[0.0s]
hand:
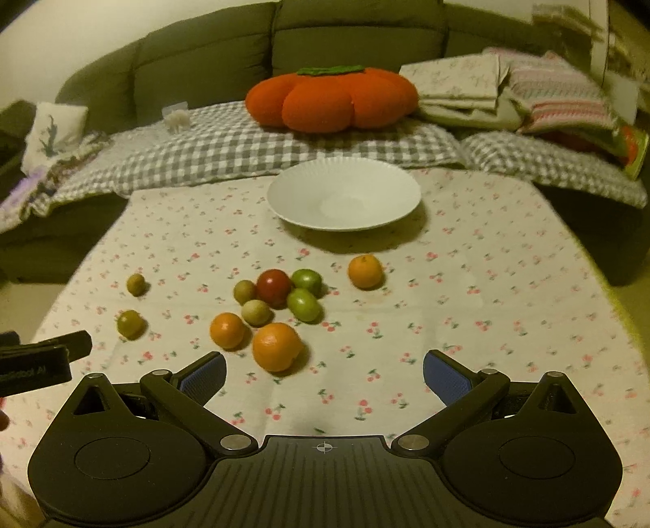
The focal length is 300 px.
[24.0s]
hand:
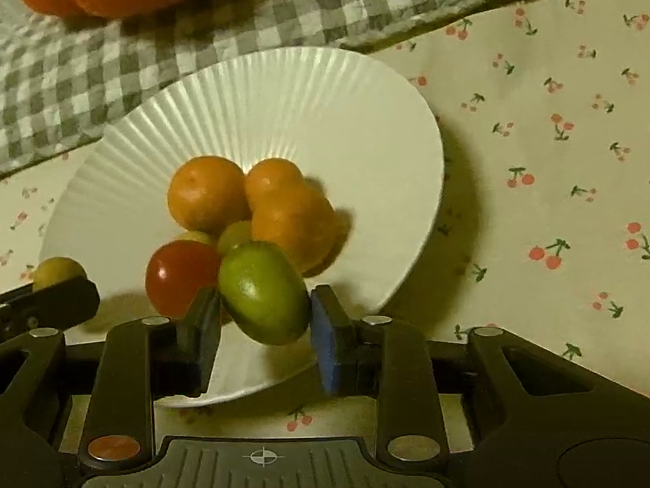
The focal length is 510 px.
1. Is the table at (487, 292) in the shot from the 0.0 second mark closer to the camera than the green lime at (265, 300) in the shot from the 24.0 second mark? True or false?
False
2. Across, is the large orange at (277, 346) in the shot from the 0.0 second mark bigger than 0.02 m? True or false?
True
